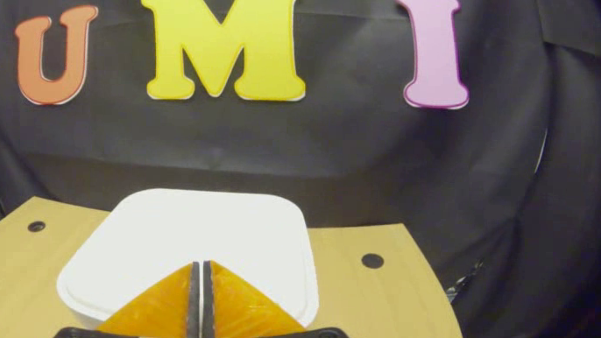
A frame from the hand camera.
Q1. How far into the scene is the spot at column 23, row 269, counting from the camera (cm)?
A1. Roughly 33.6 centimeters.

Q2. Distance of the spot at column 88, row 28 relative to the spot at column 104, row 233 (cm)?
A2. Roughly 59.8 centimeters.

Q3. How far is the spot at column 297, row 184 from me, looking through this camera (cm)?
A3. Roughly 63.4 centimeters.

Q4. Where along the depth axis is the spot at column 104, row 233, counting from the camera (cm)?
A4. Roughly 21.5 centimeters.

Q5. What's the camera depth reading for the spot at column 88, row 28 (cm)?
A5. Roughly 44.0 centimeters.

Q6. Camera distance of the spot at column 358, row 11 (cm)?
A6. Roughly 49.9 centimeters.

